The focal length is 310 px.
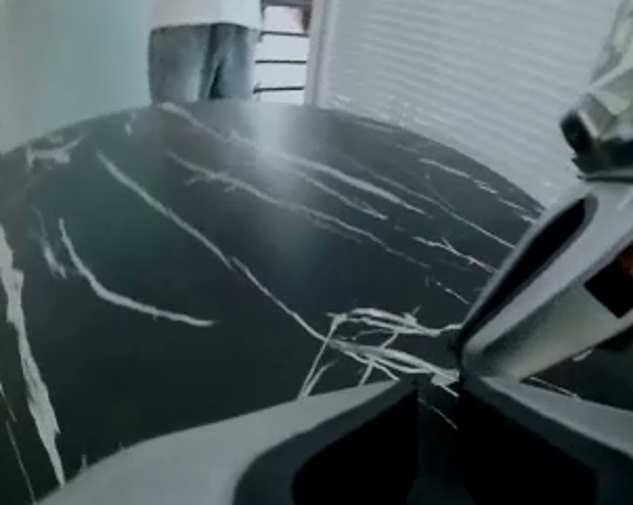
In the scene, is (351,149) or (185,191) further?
(351,149)

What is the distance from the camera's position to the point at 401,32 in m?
0.58

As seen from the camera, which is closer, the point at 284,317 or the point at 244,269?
the point at 284,317

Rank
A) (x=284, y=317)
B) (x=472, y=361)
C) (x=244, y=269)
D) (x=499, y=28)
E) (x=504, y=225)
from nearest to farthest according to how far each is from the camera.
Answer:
1. (x=472, y=361)
2. (x=284, y=317)
3. (x=244, y=269)
4. (x=504, y=225)
5. (x=499, y=28)

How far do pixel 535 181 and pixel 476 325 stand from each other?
0.49 meters

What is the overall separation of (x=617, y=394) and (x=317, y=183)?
0.36 m

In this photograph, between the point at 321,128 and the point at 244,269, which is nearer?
the point at 244,269

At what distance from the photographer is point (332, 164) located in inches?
16.16

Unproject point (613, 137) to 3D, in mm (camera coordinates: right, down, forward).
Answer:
(111, -46, 82)

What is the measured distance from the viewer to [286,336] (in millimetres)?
210

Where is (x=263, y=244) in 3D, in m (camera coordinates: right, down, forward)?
(-0.045, -0.007, 0.280)

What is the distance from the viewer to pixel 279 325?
0.22 metres

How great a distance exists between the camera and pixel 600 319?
7.7 cm

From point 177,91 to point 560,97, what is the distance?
108.5cm

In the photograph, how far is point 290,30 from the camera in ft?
6.55

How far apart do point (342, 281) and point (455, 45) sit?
538 millimetres

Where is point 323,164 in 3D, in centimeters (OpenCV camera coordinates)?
(0.6, -11.2, 41.0)

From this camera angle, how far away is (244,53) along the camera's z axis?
104.4cm

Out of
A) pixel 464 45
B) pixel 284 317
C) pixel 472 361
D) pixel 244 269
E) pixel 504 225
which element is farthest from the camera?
pixel 464 45

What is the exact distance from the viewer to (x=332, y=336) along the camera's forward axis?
21.0 centimetres

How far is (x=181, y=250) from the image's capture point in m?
0.27

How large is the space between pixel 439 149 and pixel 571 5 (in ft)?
1.10

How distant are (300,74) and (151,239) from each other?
2339mm
